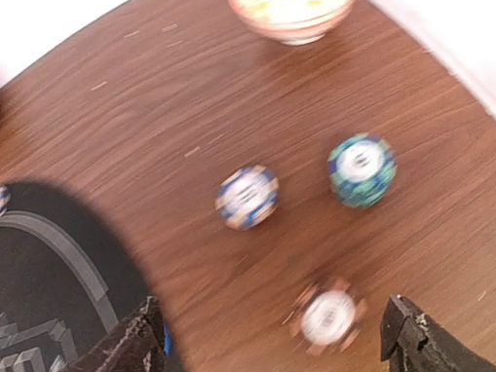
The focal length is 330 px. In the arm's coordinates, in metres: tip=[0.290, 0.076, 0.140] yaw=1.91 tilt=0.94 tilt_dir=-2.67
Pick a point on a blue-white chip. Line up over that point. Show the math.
Blue-white chip: at (247, 201)
Where the gripper would land: (305, 316)
Gap right in the picture: about -0.042 m
Gap up in the picture: about 0.083 m
Picture right, in the arm's axes = (cos(yaw), sin(yaw)) = (cos(1.91), sin(1.91)) = (-0.333, 0.943)
Picture up, in the arm's axes = (-sin(yaw), cos(yaw)) = (-0.943, -0.333)
Move = gap right * picture right + gap up * picture up = -0.042 * (-0.333, 0.943) + 0.083 * (-0.943, -0.333) = (-0.064, -0.067) m
Target = tip + move = (0.290, 0.076) + (-0.064, -0.067) = (0.226, 0.009) m
Length of the move = sqrt((-0.064)^2 + (-0.067)^2) = 0.093 m
Already lined up (within 0.02 m)? 0.093 >= 0.02, so no
